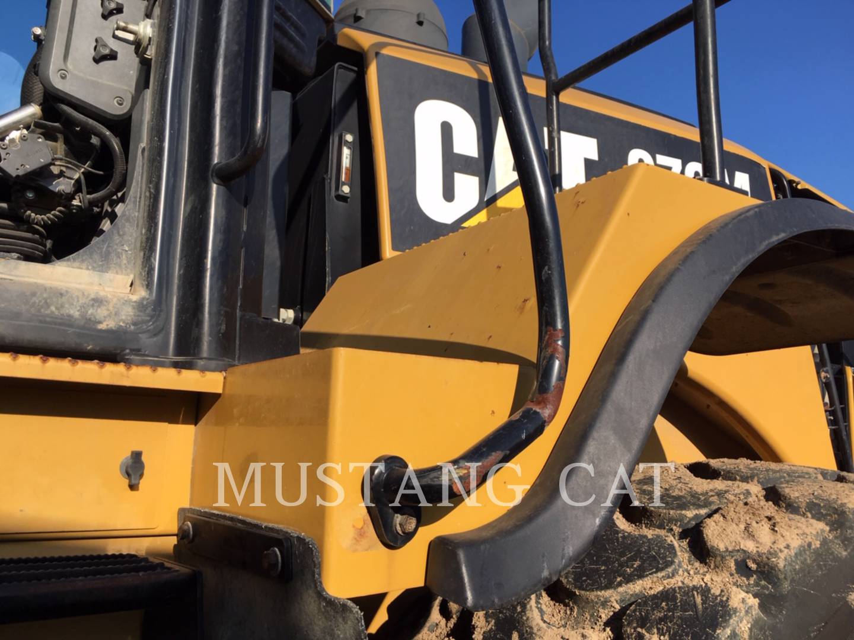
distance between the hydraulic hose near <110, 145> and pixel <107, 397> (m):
0.39
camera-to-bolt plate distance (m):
1.54
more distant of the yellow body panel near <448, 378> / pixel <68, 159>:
pixel <68, 159>
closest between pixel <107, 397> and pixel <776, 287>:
pixel <107, 397>
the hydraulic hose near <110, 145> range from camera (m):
1.78
